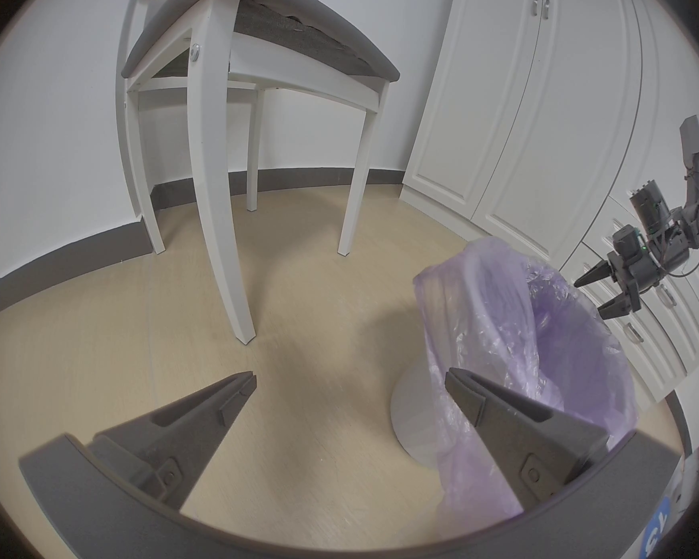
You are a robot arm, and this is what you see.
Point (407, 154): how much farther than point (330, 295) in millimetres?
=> ~699 millimeters
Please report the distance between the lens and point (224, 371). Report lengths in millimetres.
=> ~273 millimeters
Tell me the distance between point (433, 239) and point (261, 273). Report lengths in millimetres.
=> ~620 millimeters
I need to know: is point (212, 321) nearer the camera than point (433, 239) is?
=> yes
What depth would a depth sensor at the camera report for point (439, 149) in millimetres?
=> ~762 millimeters
